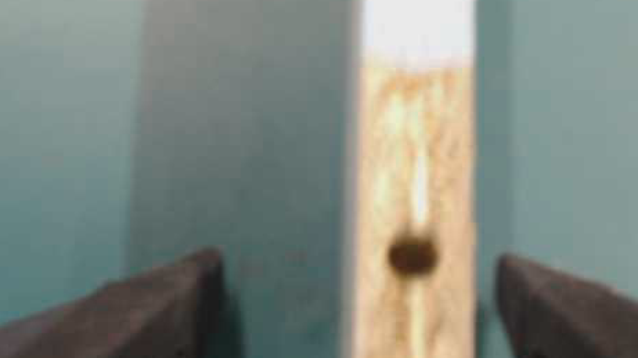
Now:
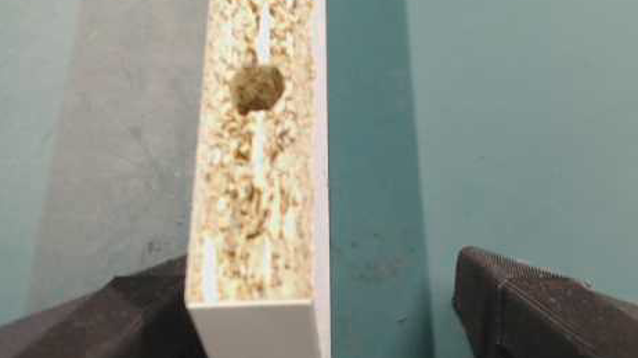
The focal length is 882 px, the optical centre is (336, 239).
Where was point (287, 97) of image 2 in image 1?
[446, 267]
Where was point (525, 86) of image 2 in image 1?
[626, 113]
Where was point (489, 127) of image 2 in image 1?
[586, 160]
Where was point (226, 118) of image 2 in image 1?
[384, 290]
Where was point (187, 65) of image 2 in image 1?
[280, 50]
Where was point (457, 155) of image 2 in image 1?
[551, 189]
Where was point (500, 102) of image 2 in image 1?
[600, 131]
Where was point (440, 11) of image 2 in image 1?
[550, 9]
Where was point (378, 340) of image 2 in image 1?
out of view
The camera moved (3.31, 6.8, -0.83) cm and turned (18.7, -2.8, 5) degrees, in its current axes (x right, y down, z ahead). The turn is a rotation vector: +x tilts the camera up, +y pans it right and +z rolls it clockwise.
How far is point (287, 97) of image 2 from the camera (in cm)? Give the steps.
Same point in image 1: (446, 267)
Lens distortion: small
With the camera's turn undone = (446, 267) rotated by (-18.7, 2.8, -5) degrees = (515, 557)
Shift in y = 557 - 97 = 460 px
Pixels from centre = 557 - 239 = 318 px
Depth = (focal length * move down - pixels from centre * move ahead) / shift = (882 * 6.8 - 318 * (-0.83)) / 460 = (5997.6 - (-263.94)) / 460 = 6261.54 / 460 = 13.6 cm
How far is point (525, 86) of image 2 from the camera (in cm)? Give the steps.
Same point in image 1: (626, 113)
Lens distortion: small
With the camera's turn undone = (626, 113) rotated by (-18.7, 2.8, -5) degrees = (676, 376)
Shift in y = 376 - 86 = 290 px
Pixels from centre = 376 - 239 = 137 px
Depth = (focal length * move down - pixels from centre * move ahead) / shift = (882 * 6.8 - 137 * (-0.83)) / 290 = (5997.6 - (-113.71)) / 290 = 6111.31 / 290 = 21.1 cm
